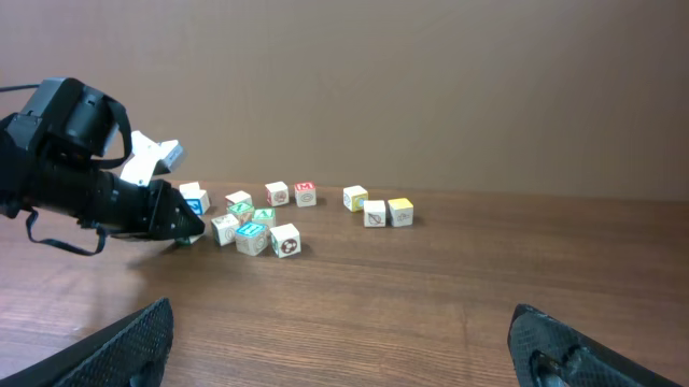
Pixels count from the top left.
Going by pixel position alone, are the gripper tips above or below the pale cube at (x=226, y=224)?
below
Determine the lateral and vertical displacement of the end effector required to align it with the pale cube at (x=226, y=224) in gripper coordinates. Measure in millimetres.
156 left / 161 down
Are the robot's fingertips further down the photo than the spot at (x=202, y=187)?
yes
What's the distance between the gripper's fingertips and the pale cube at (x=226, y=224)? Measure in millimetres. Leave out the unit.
404
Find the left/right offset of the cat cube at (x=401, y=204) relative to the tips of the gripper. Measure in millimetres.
84 right
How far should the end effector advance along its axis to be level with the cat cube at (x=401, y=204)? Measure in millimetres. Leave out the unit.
384
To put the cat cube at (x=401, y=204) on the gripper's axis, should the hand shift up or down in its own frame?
down
